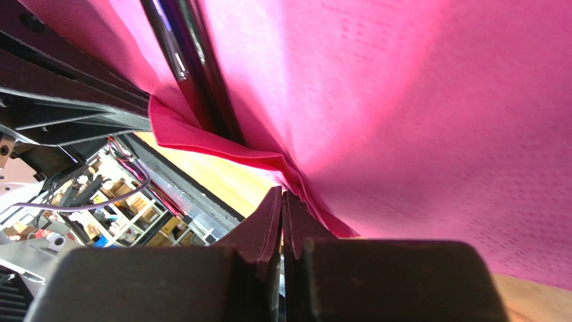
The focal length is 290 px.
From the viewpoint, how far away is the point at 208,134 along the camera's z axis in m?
0.138

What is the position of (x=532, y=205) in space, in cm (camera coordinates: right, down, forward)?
(5.4, 1.0, 6.1)

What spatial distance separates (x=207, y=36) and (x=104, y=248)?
0.076 metres

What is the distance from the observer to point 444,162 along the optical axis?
67mm

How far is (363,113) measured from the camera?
0.237 feet

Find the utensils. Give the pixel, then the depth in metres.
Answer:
(184, 60), 0.111 metres

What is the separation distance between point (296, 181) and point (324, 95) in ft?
0.197

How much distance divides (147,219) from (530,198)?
4573 mm

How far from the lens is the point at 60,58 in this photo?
0.136m

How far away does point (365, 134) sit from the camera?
0.077m

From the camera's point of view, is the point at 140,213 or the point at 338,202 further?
the point at 140,213

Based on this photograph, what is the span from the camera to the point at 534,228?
65 millimetres

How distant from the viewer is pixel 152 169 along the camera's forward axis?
509 millimetres

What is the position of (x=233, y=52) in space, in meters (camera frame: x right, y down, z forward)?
(-0.015, -0.033, 0.088)

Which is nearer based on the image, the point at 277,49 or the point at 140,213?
the point at 277,49

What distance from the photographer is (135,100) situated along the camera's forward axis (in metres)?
0.160
